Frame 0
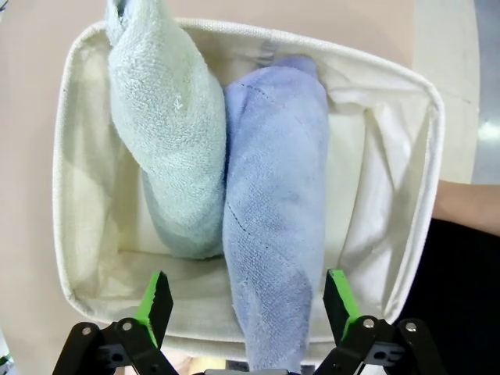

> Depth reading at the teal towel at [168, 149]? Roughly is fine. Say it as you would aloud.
Fifteen centimetres.
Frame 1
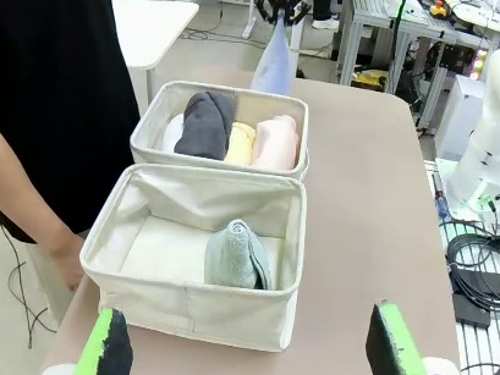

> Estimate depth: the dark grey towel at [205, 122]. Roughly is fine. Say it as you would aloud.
Seventy-five centimetres.
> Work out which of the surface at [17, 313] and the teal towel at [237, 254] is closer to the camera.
The teal towel at [237, 254].
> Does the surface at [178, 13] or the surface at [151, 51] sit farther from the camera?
The surface at [178, 13].
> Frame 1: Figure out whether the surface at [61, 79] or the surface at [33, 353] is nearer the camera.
The surface at [61, 79].
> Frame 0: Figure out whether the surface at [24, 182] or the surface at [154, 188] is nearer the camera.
The surface at [154, 188].
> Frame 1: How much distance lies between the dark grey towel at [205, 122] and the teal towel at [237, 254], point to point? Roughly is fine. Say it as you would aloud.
Thirty-one centimetres.
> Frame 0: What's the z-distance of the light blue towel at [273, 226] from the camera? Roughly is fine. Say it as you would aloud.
Seventeen centimetres.
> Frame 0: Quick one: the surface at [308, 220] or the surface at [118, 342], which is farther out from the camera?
The surface at [308, 220].
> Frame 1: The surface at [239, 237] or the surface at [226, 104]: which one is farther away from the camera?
The surface at [226, 104].
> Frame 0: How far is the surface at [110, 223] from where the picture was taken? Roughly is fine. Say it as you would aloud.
Twenty-four centimetres.
